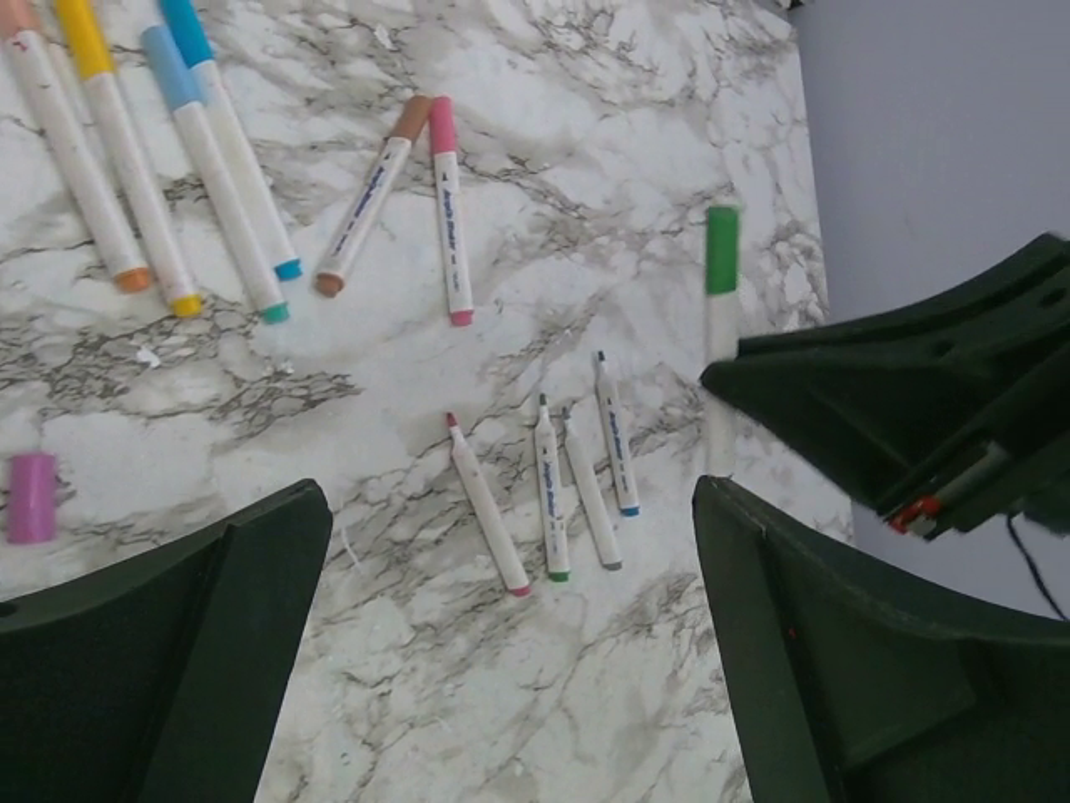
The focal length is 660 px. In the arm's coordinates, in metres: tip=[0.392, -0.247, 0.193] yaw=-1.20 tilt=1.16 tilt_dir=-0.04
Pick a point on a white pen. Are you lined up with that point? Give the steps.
White pen: at (580, 464)
Where the gripper would land, going straight down: (238, 491)
Error right in the picture: about 0.202 m
Error up in the picture: about 0.016 m
Picture right, in the arm's axes = (cos(yaw), sin(yaw)) = (cos(-1.20), sin(-1.20)) = (0.362, -0.932)
Picture up, in the arm's axes = (-sin(yaw), cos(yaw)) = (0.932, 0.362)
Move = error right * picture right + error up * picture up = 0.202 * (0.362, -0.932) + 0.016 * (0.932, 0.362) = (0.088, -0.182) m
New position = tip + move = (0.392, -0.247) + (0.088, -0.182) = (0.480, -0.429) m
Length of the move = sqrt(0.088^2 + (-0.182)^2) = 0.202 m
Lined up (within 0.02 m)? 0.202 >= 0.02, so no
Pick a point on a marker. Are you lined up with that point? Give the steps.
Marker: at (358, 221)
Where the gripper would land, going straight down: (238, 491)
Error right in the picture: about 0.044 m
Error up in the picture: about 0.128 m
Picture right, in the arm's axes = (cos(yaw), sin(yaw)) = (cos(-1.20), sin(-1.20)) = (0.362, -0.932)
Picture up, in the arm's axes = (-sin(yaw), cos(yaw)) = (0.932, 0.362)
Move = error right * picture right + error up * picture up = 0.044 * (0.362, -0.932) + 0.128 * (0.932, 0.362) = (0.135, 0.005) m
New position = tip + move = (0.392, -0.247) + (0.135, 0.005) = (0.527, -0.242) m
Length of the move = sqrt(0.135^2 + 0.005^2) = 0.135 m
Lined up (within 0.02 m)? 0.135 >= 0.02, so no
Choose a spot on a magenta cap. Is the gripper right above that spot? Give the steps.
Magenta cap: at (30, 497)
Where the gripper would land, going straight down: (238, 491)
Error right in the picture: about -0.071 m
Error up in the picture: about -0.003 m
Picture right, in the arm's axes = (cos(yaw), sin(yaw)) = (cos(-1.20), sin(-1.20)) = (0.362, -0.932)
Picture up, in the arm's axes = (-sin(yaw), cos(yaw)) = (0.932, 0.362)
Move = error right * picture right + error up * picture up = -0.071 * (0.362, -0.932) + (-0.003) * (0.932, 0.362) = (-0.028, 0.065) m
New position = tip + move = (0.392, -0.247) + (-0.028, 0.065) = (0.364, -0.182) m
Length of the move = sqrt((-0.028)^2 + 0.065^2) = 0.071 m
Lined up (within 0.02 m)? 0.071 >= 0.02, so no
